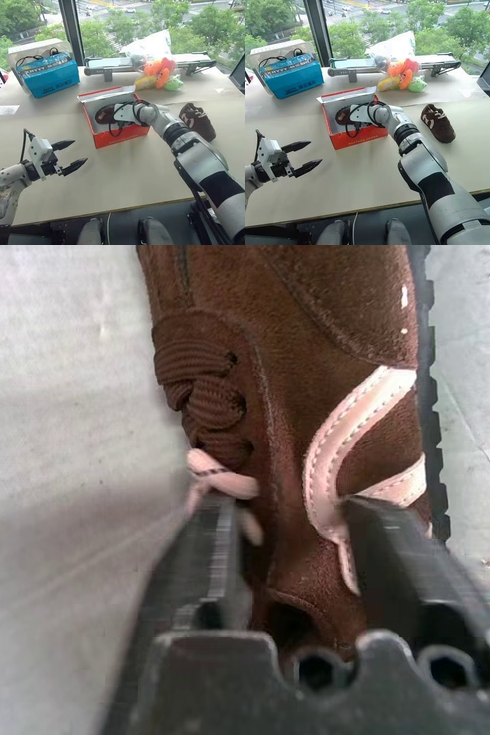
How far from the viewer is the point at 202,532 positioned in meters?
0.082

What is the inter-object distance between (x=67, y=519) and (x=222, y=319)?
0.198 feet

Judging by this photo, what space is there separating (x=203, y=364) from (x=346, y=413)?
0.036 meters

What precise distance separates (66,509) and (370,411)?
76 mm

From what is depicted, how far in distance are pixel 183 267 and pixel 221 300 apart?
0.012 metres

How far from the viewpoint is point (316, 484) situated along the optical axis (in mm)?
97

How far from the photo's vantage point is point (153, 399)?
112 millimetres

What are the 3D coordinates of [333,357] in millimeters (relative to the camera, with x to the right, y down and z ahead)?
(20, -30, 91)

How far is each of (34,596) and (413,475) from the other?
0.096 meters

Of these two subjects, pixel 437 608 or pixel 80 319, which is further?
pixel 80 319

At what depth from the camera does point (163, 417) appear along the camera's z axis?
114 millimetres

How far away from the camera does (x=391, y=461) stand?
0.099 meters

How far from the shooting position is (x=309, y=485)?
0.097 metres

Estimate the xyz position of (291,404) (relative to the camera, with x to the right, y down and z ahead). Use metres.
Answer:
(0.011, -0.020, 0.094)

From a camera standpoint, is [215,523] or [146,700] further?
[215,523]

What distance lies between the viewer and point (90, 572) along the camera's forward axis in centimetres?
10.1

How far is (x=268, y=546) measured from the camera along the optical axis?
3.98 inches

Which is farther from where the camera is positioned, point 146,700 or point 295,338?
point 295,338

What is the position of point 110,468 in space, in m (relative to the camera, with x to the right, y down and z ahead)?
(-0.034, -0.005, 0.104)

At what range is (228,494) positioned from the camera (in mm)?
100

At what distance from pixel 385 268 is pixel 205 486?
0.229ft
